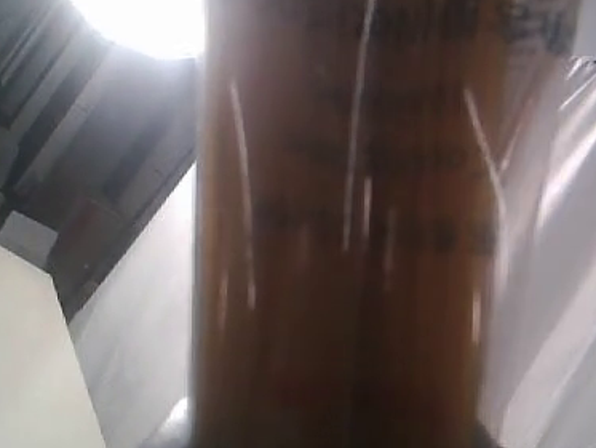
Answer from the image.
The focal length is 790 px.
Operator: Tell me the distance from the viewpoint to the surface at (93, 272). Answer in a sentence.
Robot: The distance from the camera to the surface at (93, 272) is 2.49 m.
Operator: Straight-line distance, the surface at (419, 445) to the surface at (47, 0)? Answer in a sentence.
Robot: distance from the surface at (419, 445) to the surface at (47, 0) is roughly 3.49 m
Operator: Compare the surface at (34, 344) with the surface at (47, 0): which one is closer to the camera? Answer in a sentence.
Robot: Of the two, the surface at (34, 344) and the surface at (47, 0), the one nearest the camera is the surface at (34, 344).
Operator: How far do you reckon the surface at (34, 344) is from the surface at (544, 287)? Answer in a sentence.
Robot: In the real scene, the surface at (34, 344) and the surface at (544, 287) are separated by 1.13 m, point to point.
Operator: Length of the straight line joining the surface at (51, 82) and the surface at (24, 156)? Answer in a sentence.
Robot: The distance from the surface at (51, 82) to the surface at (24, 156) is 0.31 m.
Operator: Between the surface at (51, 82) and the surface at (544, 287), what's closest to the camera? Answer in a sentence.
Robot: Between the surface at (51, 82) and the surface at (544, 287), the lens is nearest to the surface at (544, 287).
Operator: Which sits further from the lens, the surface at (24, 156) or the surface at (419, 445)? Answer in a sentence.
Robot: Seen from the camera, of the surface at (419, 445) and the surface at (24, 156) the further one is the surface at (24, 156).
